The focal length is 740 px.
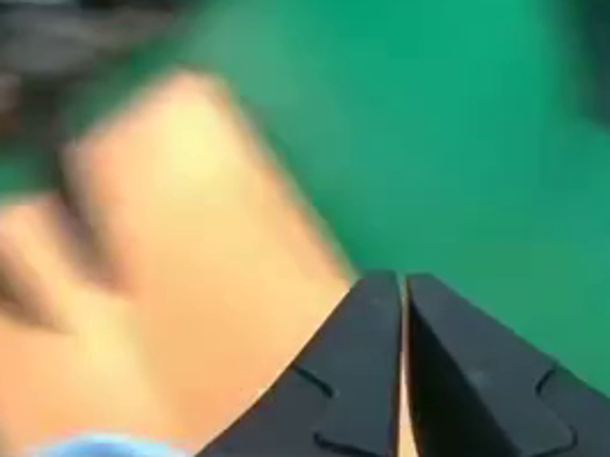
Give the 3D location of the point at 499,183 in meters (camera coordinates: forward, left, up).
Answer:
(0.404, -0.108, 0.025)

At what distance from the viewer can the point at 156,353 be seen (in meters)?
0.39

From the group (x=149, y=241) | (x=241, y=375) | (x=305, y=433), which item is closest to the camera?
(x=305, y=433)

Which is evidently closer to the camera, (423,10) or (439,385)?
(439,385)

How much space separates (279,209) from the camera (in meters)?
0.39

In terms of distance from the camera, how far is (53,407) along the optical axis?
0.40 m

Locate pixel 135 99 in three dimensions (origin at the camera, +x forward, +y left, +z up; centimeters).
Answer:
(51.3, 11.5, 8.9)

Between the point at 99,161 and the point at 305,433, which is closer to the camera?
the point at 305,433

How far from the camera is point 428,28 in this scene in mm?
452

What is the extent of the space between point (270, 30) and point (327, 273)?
0.655 ft

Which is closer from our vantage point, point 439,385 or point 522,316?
point 439,385

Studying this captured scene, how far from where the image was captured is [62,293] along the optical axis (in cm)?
42.7

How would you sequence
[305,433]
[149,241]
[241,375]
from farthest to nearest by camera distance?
[149,241], [241,375], [305,433]

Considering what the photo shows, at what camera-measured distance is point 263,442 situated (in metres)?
0.06

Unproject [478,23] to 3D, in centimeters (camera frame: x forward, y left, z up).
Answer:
(44.1, -10.6, 12.5)

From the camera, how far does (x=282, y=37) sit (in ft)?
1.60

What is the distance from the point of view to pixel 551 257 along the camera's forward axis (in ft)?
1.25

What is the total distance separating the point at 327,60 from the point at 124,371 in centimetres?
22.3

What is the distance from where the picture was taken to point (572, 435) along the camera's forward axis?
0.06 metres

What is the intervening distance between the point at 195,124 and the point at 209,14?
0.412 feet

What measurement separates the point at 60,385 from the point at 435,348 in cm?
36.0

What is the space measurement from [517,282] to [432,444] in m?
0.31

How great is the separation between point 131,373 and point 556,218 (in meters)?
0.24
